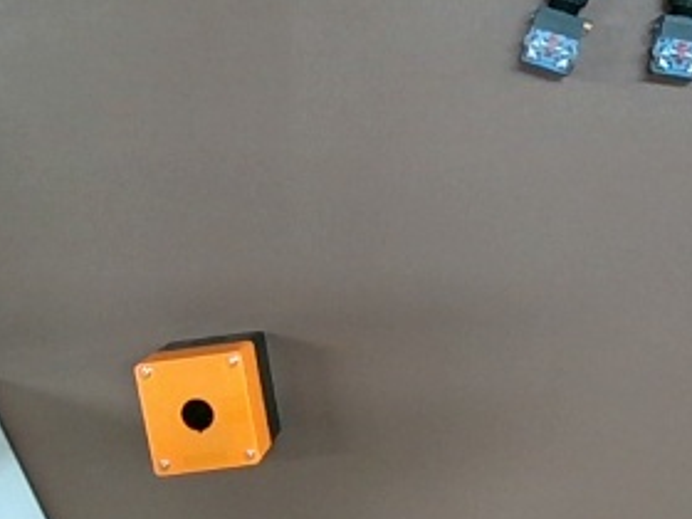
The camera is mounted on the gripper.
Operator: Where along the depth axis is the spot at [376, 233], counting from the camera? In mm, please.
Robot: The depth is 683 mm.
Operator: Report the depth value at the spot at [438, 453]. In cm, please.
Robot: 70 cm.
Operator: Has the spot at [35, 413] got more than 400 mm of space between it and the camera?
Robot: yes
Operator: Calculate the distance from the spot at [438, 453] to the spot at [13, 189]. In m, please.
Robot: Just about 0.36 m.
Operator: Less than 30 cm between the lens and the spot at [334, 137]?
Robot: no
